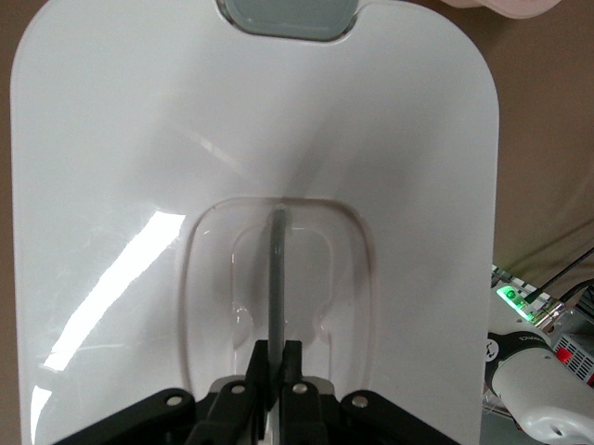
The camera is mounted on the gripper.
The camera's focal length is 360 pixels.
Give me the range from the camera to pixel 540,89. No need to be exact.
53 centimetres.
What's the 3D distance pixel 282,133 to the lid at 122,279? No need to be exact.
11 centimetres.
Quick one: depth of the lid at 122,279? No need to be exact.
18 centimetres.
